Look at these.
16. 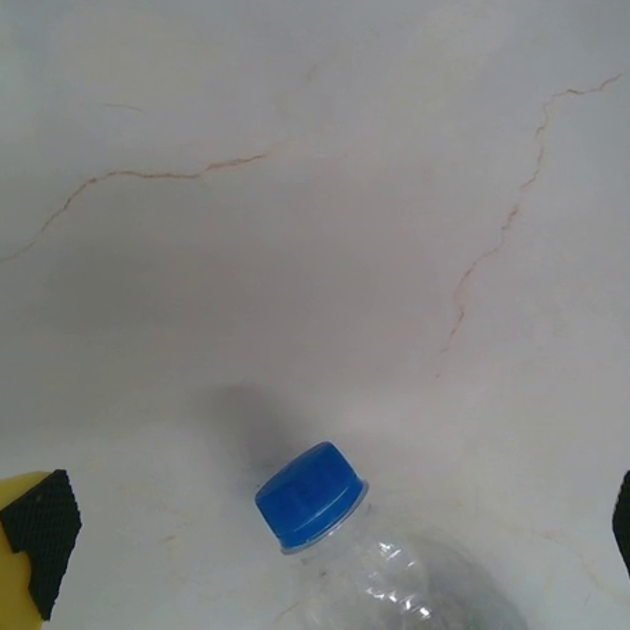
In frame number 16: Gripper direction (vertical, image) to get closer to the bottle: down.
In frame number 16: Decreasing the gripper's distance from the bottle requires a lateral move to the right.
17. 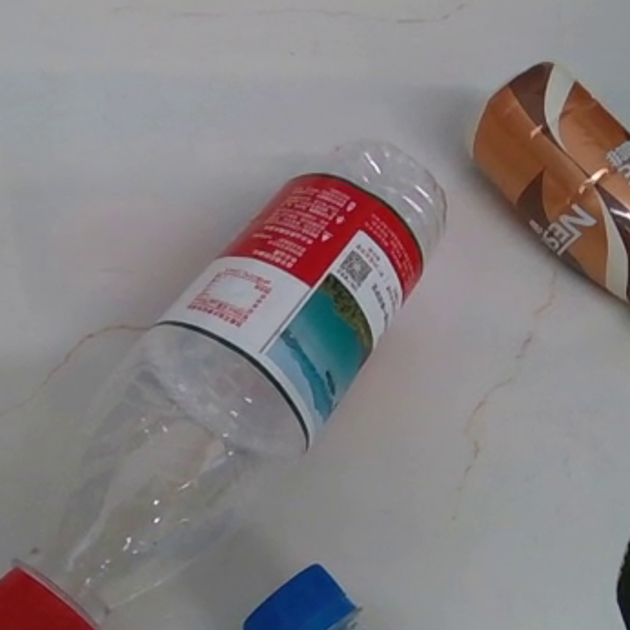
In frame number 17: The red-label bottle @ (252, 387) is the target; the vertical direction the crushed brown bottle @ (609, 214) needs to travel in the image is down.
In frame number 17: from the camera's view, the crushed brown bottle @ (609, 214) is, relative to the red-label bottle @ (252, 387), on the right.
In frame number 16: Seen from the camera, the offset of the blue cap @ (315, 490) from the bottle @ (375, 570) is 0.8 in to the left, 1.7 in up and 1.5 in back.
